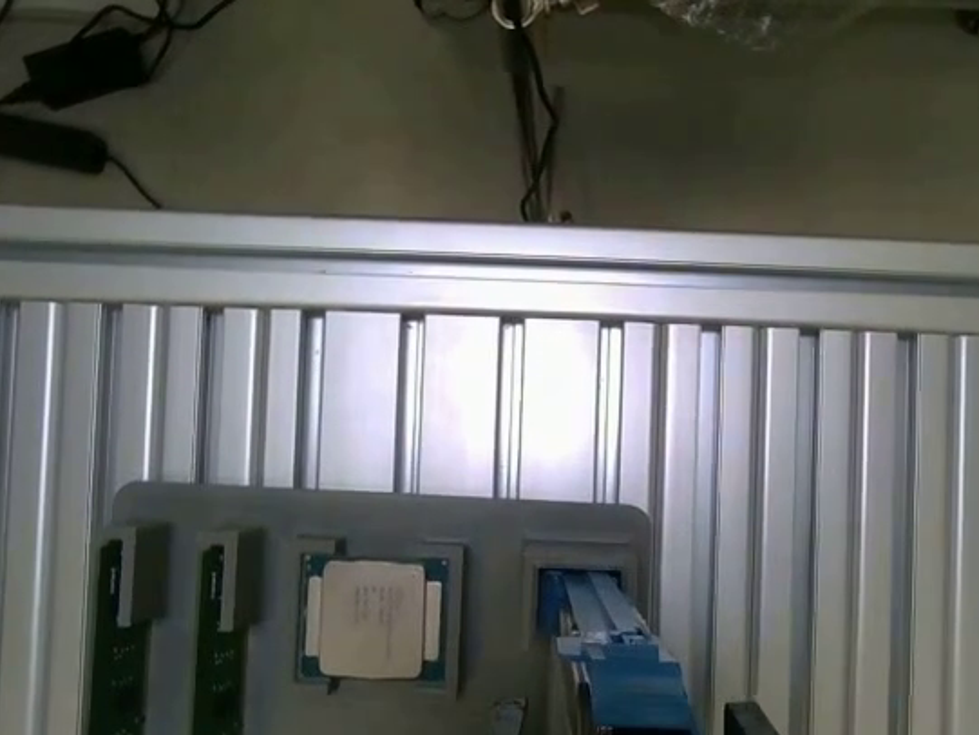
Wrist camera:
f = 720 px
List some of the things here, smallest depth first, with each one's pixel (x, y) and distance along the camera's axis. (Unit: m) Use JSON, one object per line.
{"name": "CPU processor", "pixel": [371, 618], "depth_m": 0.253}
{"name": "black power adapter", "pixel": [76, 71], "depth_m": 1.082}

